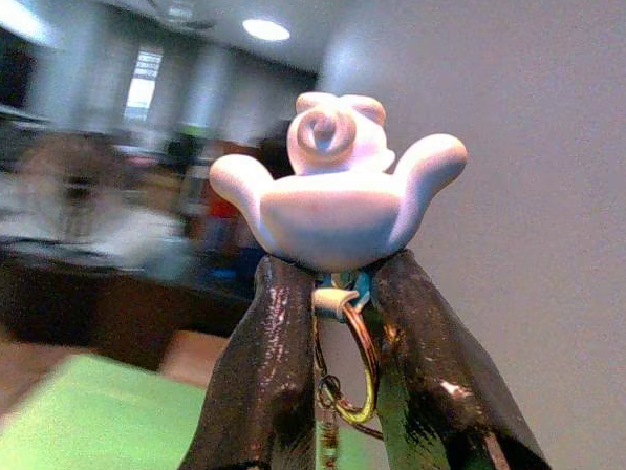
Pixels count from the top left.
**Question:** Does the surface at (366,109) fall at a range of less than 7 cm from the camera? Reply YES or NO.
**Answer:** NO.

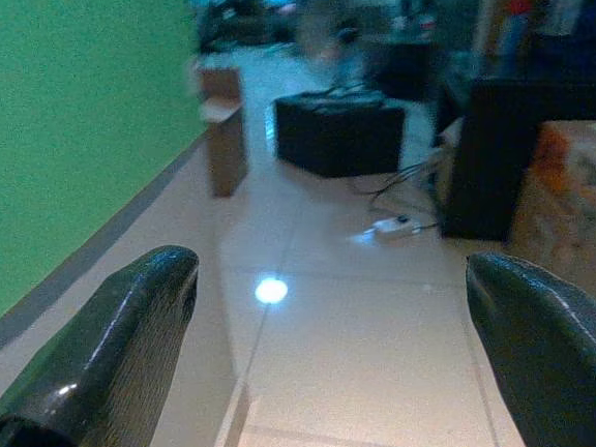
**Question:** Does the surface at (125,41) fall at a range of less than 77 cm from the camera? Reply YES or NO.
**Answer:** YES.

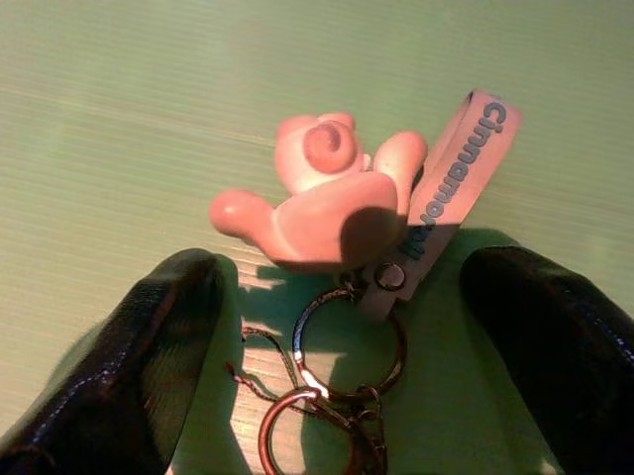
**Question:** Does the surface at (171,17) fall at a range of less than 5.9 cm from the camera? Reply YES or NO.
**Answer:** NO.

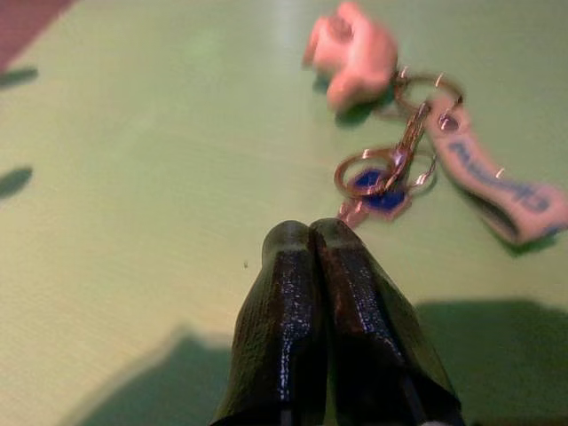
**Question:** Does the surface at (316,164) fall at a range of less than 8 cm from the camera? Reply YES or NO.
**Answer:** NO.

